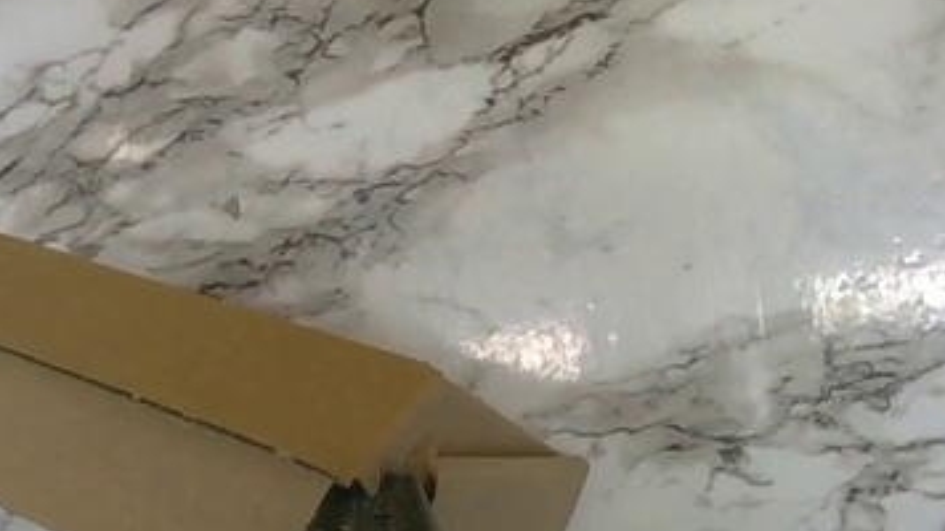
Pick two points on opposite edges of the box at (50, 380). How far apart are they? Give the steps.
True span ≈ 4.5 cm
Opposite edges: (11, 510), (87, 261)
Span in pixels = √((87 − 11)² + (510 − 261)²) = 260 px
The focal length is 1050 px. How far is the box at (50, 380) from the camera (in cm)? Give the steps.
Depth = focal length × true span ÷ span in pixels = 1050 × 4.5 ÷ 260 = 18.2 cm
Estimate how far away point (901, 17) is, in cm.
25.6
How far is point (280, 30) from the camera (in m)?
0.311
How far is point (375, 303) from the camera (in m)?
0.296
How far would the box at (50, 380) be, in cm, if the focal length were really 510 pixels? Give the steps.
Depth = focal length × true span ÷ span in pixels = 510 × 4.5 ÷ 260 = 8.8 cm
